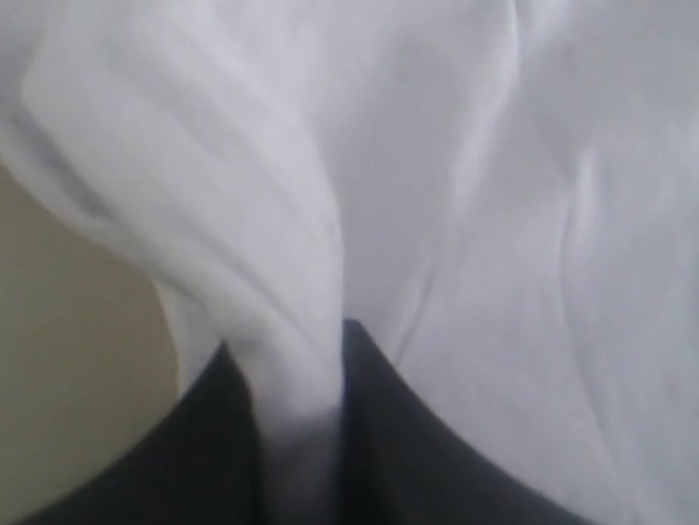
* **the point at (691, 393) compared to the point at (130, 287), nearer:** point at (130, 287)
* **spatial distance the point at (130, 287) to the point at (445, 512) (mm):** 102
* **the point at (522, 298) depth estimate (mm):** 162
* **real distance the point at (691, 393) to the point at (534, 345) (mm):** 39
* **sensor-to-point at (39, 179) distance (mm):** 142
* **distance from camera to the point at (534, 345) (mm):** 162
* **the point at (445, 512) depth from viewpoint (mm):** 63
